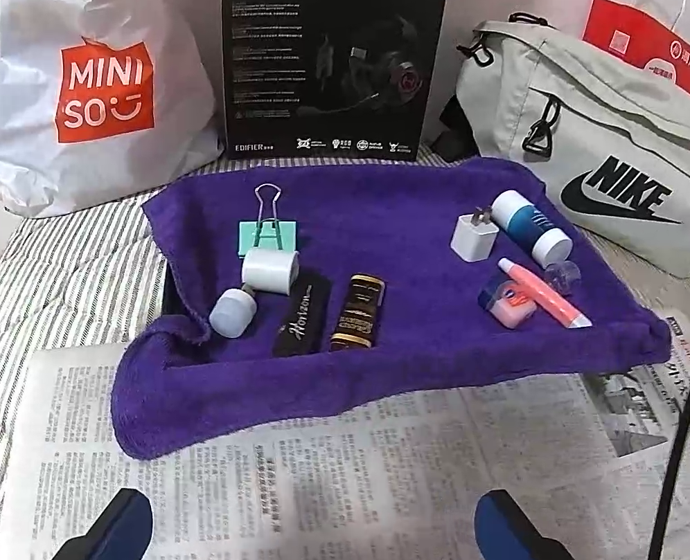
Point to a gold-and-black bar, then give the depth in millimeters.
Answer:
(359, 313), 262 millimeters

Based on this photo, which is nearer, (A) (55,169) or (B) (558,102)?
(A) (55,169)

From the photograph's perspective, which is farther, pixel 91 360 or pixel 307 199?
pixel 307 199

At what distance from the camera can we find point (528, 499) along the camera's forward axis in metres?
0.19

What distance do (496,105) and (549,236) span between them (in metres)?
0.18

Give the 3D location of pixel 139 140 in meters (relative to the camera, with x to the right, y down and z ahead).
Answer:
(-0.174, -0.132, 0.331)

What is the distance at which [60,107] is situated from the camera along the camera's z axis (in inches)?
11.15

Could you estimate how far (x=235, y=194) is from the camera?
1.122 ft

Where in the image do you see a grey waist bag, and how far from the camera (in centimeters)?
[618,173], 36.4 centimeters

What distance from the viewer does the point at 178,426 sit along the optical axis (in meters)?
0.19

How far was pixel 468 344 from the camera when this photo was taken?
22.2 cm

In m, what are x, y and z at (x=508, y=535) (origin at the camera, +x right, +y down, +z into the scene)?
(0.041, 0.058, 0.083)

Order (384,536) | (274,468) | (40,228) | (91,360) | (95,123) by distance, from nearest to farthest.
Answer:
1. (384,536)
2. (274,468)
3. (91,360)
4. (95,123)
5. (40,228)

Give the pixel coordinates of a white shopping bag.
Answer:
(92, 76)

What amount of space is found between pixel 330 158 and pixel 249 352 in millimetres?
285

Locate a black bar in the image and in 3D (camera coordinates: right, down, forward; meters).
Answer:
(301, 325), at (-0.025, 0.027, 0.248)

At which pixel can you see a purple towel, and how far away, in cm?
(390,284), 30.1 cm

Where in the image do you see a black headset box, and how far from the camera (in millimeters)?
(331, 55), 382 millimeters

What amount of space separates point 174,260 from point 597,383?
30.0cm

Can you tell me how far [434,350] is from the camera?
21.7 cm

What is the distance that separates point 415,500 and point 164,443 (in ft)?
0.43

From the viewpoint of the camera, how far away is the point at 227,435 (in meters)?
0.21

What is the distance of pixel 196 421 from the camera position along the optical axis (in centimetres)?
19.6
